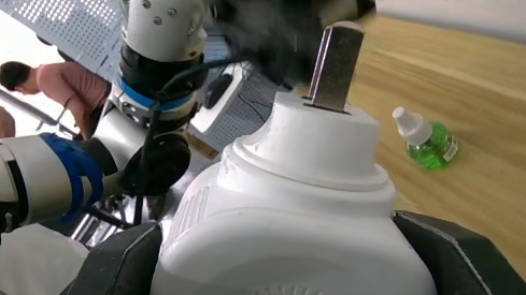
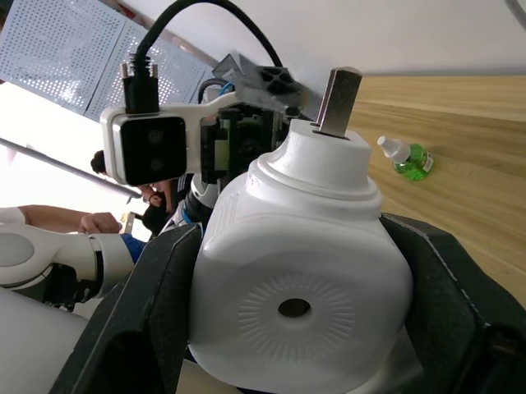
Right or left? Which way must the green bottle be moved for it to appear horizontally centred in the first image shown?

left

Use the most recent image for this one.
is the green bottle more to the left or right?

right

